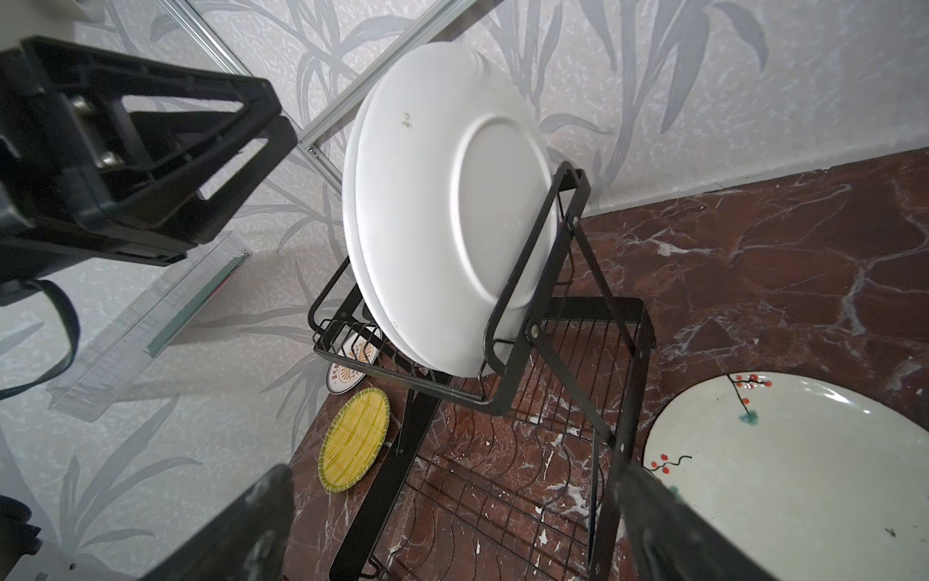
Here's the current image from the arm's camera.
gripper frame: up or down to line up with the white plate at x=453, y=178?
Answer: up
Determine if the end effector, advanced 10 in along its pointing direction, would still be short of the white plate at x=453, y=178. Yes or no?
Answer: no
